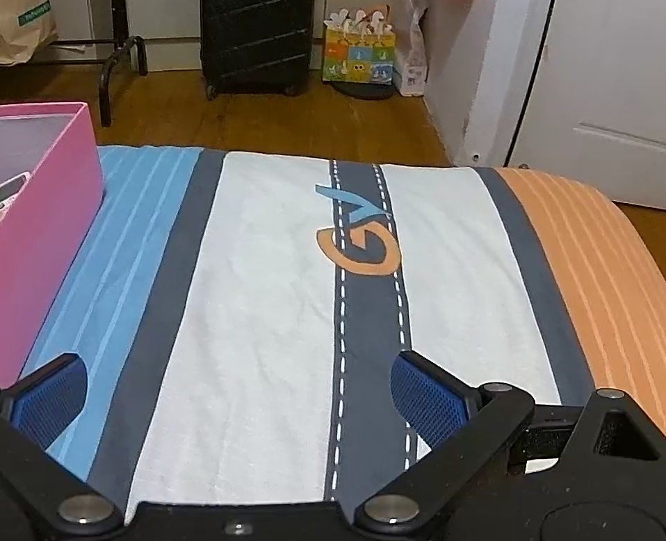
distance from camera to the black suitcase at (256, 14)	148 cm.
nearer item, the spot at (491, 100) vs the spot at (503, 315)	The spot at (503, 315).
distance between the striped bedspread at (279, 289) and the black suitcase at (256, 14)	135 cm.
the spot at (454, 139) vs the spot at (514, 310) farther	The spot at (454, 139).
